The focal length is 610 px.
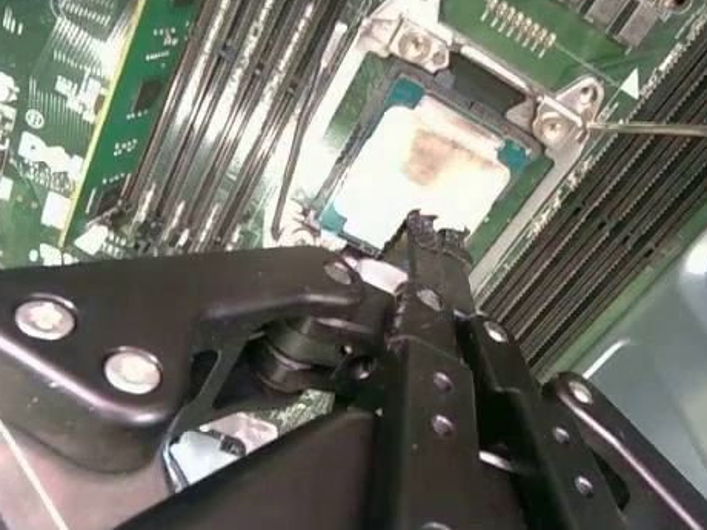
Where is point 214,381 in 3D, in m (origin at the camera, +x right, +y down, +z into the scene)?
(-0.022, 0.019, 0.098)

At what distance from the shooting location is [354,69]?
0.17 m

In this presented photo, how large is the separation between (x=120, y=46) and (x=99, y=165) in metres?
0.04

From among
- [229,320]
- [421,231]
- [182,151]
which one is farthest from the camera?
[182,151]

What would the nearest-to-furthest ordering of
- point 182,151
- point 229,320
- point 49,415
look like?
point 49,415 → point 229,320 → point 182,151

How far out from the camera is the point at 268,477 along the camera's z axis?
0.223 ft

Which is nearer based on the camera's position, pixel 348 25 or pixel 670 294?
pixel 348 25

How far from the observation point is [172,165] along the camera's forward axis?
0.19 m

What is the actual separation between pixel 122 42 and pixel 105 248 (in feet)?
0.23

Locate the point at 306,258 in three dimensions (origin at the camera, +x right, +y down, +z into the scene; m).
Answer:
(-0.008, -0.001, 0.112)

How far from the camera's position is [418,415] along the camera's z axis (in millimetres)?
80

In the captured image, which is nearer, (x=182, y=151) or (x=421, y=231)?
(x=421, y=231)

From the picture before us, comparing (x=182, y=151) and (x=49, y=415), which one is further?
(x=182, y=151)

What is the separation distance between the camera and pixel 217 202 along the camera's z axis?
0.645 feet

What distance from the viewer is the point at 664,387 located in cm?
18.4

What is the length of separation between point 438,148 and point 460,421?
0.359ft

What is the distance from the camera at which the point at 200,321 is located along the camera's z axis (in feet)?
0.28

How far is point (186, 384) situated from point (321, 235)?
13.0 centimetres

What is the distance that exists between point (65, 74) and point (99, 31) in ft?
0.06

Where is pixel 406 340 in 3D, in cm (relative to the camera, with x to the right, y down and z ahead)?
(0.9, 1.2, 9.9)

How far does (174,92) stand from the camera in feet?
0.58

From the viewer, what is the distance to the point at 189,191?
0.19 m

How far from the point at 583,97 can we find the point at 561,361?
0.10 m
